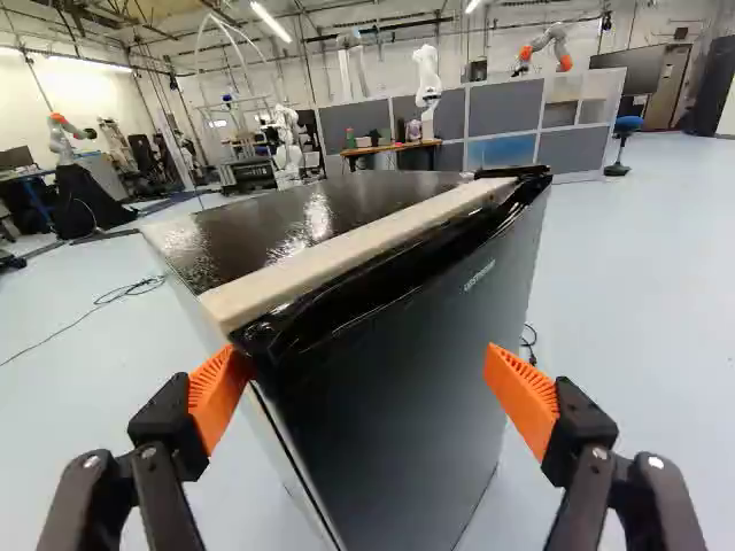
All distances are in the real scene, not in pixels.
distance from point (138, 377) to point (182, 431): 158cm.
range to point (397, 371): 24cm.
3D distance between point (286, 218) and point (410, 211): 15cm.
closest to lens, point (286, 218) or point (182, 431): Point (182, 431).
